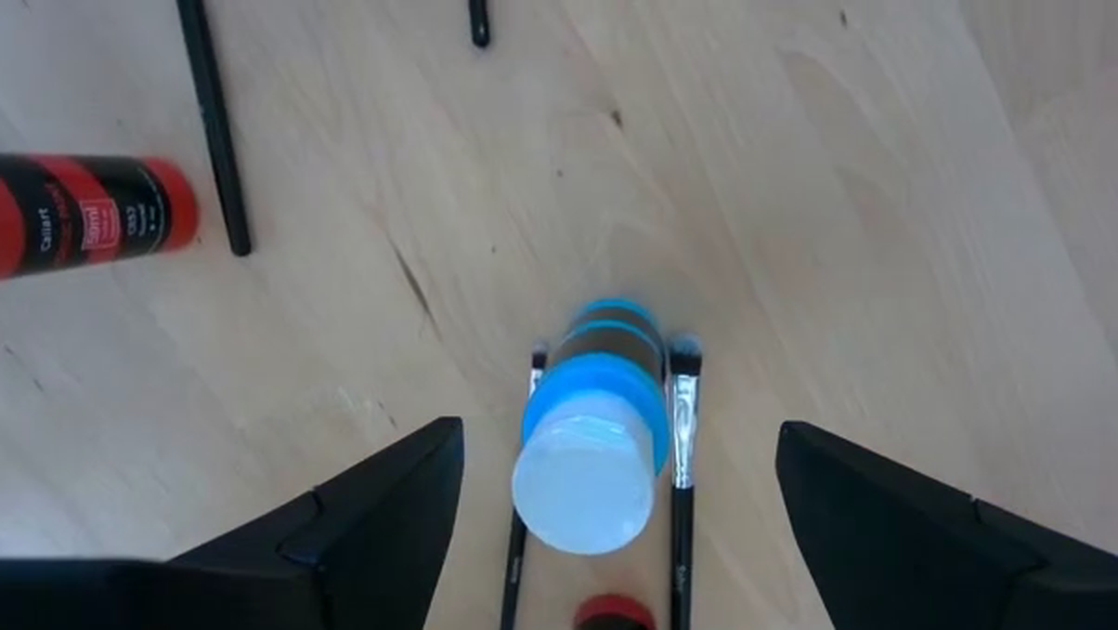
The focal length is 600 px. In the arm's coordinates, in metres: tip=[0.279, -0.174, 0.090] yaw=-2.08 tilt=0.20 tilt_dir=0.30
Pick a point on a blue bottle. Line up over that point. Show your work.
Blue bottle: at (585, 472)
Where the gripper would land: (618, 444)
Error right in the image ≈ -0.006 m
Error up in the image ≈ -0.006 m
Image right, in the arm's axes = (cos(yaw), sin(yaw)) = (cos(-2.08), sin(-2.08)) = (-0.487, -0.873)
Image up, in the arm's axes = (-sin(yaw), cos(yaw)) = (0.873, -0.487)
Move = error right · image right + error up · image up = -0.006 · (-0.487, -0.873) + (-0.006) · (0.873, -0.487) = (-0.002, 0.008) m
New position = tip + move = (0.279, -0.174) + (-0.002, 0.008) = (0.277, -0.166) m
Distance to move = √((-0.002)² + 0.008²) = 0.008 m
Already lined up (within 0.02 m)? 0.008 < 0.02, so yes
